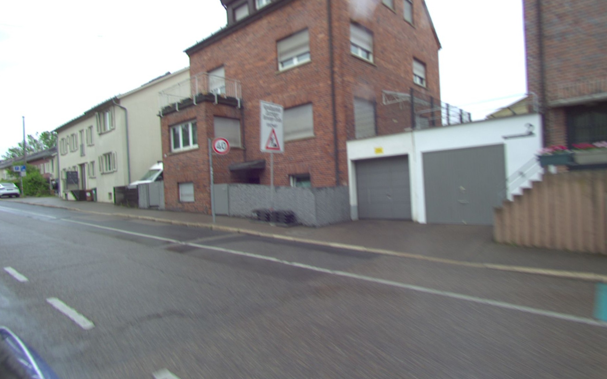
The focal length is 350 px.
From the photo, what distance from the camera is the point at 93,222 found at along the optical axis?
14439mm

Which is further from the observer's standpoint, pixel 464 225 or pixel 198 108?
pixel 198 108

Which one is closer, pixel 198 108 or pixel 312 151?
pixel 312 151

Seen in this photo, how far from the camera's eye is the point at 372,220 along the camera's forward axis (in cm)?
1210

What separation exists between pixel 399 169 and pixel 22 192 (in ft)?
166

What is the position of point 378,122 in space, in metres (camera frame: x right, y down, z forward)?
(3.10, -2.71, 14.26)

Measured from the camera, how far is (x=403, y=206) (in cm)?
1148

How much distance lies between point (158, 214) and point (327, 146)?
833 centimetres

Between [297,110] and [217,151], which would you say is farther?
[217,151]

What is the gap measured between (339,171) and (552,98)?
656cm

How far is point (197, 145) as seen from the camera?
50.4 feet

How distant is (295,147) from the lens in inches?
551

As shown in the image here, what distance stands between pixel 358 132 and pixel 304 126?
2.14 meters

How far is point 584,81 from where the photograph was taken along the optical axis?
8.39 metres

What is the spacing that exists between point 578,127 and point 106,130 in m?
25.2

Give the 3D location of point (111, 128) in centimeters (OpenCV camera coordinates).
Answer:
(-1254, -391, 2267)

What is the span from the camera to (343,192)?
12.1 m

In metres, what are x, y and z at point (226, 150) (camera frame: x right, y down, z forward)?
(-2.75, -1.37, 12.48)

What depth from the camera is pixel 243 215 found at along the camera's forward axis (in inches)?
521

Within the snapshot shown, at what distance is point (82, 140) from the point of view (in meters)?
30.0

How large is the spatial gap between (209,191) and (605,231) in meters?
12.6

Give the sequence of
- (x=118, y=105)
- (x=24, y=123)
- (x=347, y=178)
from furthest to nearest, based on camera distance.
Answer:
1. (x=24, y=123)
2. (x=118, y=105)
3. (x=347, y=178)

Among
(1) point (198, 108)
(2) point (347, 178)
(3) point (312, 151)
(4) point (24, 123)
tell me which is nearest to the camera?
(2) point (347, 178)
